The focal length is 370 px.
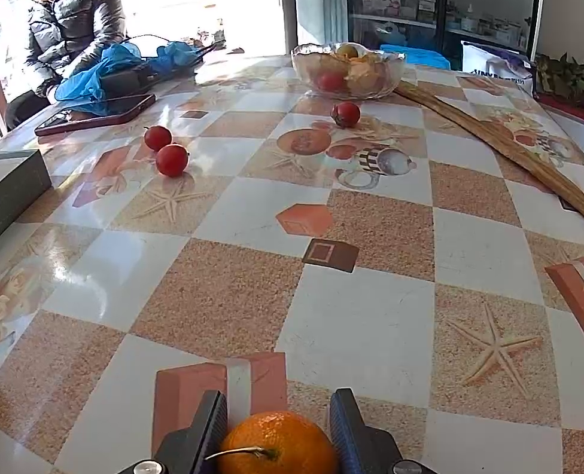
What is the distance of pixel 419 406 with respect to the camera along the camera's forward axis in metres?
0.12

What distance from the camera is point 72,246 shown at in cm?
19.6

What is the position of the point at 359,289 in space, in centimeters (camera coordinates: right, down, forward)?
(3.0, 2.3, 16.3)

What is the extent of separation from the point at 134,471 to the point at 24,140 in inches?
18.95

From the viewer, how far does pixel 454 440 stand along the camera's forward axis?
106mm

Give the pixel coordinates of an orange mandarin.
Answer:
(279, 471)

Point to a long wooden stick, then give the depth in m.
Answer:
(572, 190), 0.221 m

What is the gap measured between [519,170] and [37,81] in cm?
158.7

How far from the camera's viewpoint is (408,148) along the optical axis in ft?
0.91

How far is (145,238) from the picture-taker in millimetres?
197

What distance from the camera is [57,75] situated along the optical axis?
1.18 meters

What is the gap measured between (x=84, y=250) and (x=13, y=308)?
0.180 ft

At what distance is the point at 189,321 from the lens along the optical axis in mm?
151

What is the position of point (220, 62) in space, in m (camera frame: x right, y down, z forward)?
(-0.111, -0.290, 0.549)

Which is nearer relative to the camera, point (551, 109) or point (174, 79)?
point (174, 79)

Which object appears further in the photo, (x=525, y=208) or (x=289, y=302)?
(x=525, y=208)

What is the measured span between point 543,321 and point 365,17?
1819 mm

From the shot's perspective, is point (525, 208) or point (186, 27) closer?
point (525, 208)

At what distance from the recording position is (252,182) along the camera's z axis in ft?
0.78
